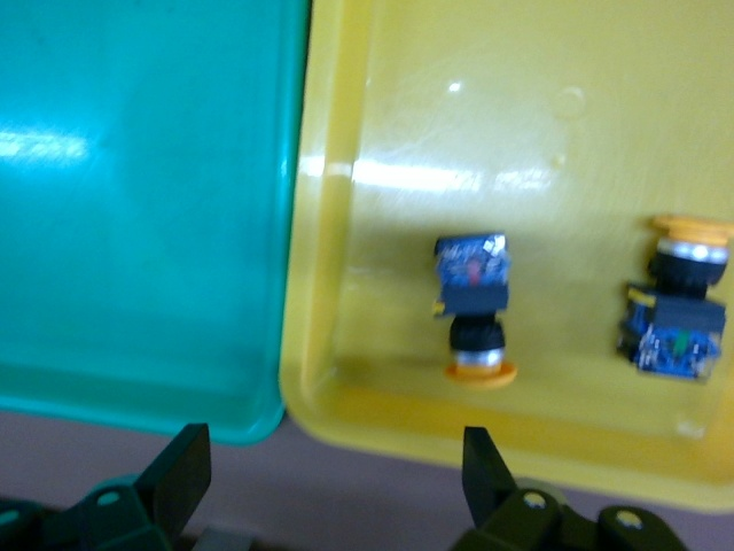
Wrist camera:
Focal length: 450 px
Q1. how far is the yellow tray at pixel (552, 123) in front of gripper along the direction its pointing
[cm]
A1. 8.3 cm

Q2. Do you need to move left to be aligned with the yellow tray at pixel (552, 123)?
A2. No

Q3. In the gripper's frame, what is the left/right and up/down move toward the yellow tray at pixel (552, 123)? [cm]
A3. Right by 10.7 cm, up by 13.2 cm

